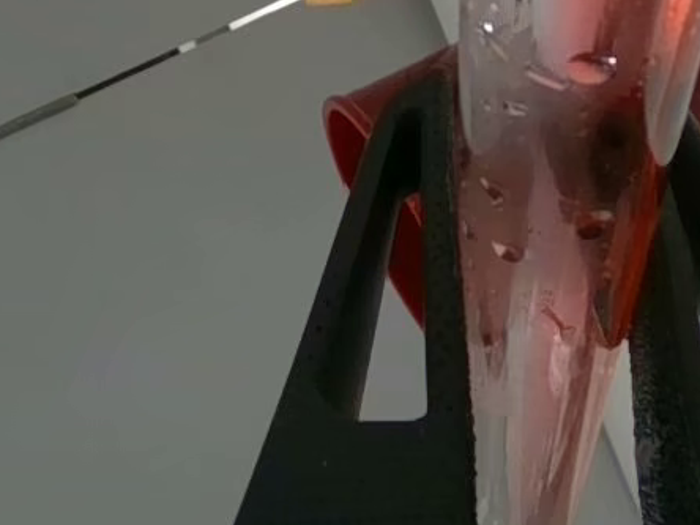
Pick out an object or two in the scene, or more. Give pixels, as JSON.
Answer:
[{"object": "dark red cup", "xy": [347, 144]}]

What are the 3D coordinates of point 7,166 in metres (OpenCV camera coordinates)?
(-0.136, -0.040, 0.419)

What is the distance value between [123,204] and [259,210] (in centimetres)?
5.6

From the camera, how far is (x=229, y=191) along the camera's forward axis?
44.1 cm

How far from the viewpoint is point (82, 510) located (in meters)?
0.46

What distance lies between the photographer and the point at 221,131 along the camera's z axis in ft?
1.42

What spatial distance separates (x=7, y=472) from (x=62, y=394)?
0.129 ft

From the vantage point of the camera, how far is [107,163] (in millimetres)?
427

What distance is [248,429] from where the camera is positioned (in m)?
0.47

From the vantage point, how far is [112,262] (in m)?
0.44

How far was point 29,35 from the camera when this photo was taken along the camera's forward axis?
40.7 centimetres

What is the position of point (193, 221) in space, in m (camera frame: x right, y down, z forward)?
(-0.065, -0.019, 0.442)

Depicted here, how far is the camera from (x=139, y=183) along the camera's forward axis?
432 mm
